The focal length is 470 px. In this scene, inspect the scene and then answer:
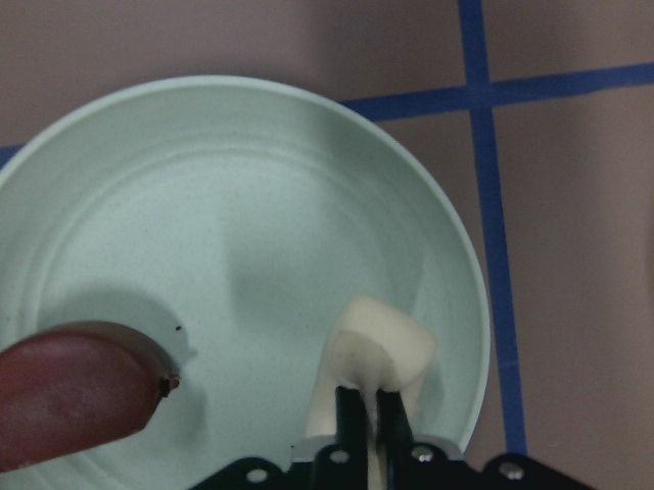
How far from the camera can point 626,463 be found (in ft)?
0.730

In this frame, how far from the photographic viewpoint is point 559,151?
0.663 feet

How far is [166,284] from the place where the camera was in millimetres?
188

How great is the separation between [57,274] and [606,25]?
24.5 cm

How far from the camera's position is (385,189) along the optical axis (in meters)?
0.184

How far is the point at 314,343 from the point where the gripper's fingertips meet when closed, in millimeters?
45

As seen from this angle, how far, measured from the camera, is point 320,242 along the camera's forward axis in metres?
0.193

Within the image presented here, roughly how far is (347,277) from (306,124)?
0.210 feet

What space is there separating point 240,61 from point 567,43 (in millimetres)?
135

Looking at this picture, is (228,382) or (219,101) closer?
(219,101)

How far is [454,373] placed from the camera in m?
0.192

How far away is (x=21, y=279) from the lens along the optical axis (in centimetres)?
17.6

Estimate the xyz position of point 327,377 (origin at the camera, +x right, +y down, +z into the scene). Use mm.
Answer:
(-1, 48, 169)

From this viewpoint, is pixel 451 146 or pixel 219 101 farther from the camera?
pixel 451 146

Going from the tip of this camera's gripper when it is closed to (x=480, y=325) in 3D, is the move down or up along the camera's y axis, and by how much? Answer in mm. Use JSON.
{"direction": "up", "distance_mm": 27}

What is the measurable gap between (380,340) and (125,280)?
0.102 m

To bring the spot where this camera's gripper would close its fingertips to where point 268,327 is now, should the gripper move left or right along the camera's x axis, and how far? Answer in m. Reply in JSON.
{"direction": "left", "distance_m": 0.038}

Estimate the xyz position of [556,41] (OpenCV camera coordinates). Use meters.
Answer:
(0.094, -0.085, 0.197)

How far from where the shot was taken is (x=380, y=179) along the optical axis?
182mm

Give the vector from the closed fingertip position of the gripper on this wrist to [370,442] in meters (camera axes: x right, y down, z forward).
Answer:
(0.000, -0.001, -0.023)

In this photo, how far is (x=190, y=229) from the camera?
18.7 cm

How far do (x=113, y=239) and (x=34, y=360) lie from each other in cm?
5.1

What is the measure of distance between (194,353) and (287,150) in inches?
3.56

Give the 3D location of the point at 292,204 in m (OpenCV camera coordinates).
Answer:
(-0.016, -0.016, 0.190)
